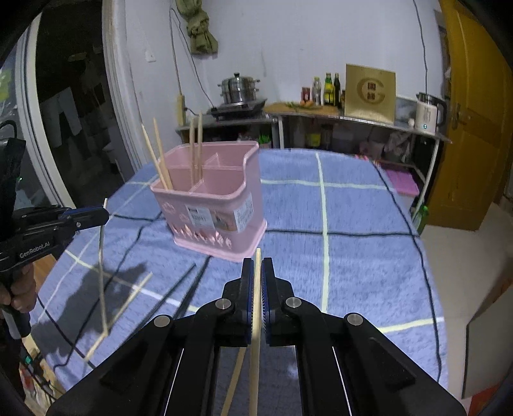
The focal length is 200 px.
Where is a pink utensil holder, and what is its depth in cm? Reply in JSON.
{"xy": [208, 198], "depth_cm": 21.9}
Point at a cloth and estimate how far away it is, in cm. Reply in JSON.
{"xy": [140, 319], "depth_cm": 20.8}
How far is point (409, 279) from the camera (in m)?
0.199
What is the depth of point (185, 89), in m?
1.211
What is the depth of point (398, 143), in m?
1.068
